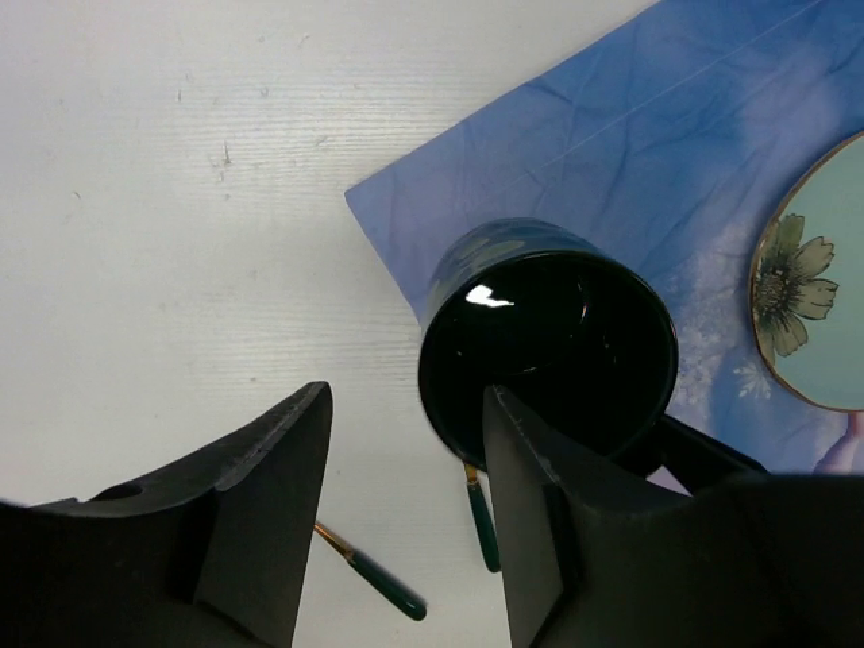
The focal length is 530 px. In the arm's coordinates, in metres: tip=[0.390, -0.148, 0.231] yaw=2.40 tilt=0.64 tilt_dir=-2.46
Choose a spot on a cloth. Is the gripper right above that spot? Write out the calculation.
Cloth: pixel (648, 135)
Where the gripper would land: (385, 280)
Offset right in the picture ≈ 0.167 m
Offset up in the picture ≈ 0.092 m
Picture right, in the arm's axes = (cos(yaw), sin(yaw)) = (cos(2.40), sin(2.40)) = (-0.737, 0.675)
Picture up, in the arm's axes = (-sin(yaw), cos(yaw)) = (-0.675, -0.737)
Move = offset right × picture right + offset up × picture up = 0.167 × (-0.737, 0.675) + 0.092 × (-0.675, -0.737) = (-0.185, 0.045) m
Goal = tip + move = (0.390, -0.148) + (-0.185, 0.045) = (0.205, -0.103) m
Distance to move = √((-0.185)² + 0.045²) = 0.190 m
Lined up (within 0.02 m)? 0.190 ≥ 0.02, so no
